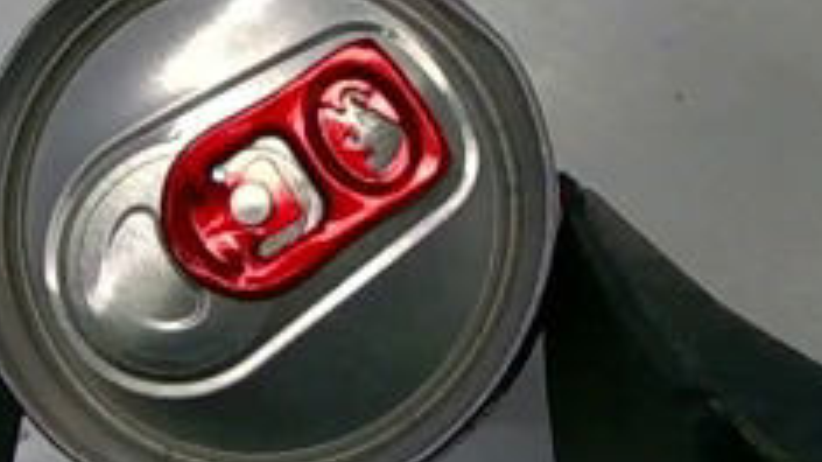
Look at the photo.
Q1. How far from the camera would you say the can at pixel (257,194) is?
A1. 11.6 cm, roughly.

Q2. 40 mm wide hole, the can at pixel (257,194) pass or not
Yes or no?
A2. No

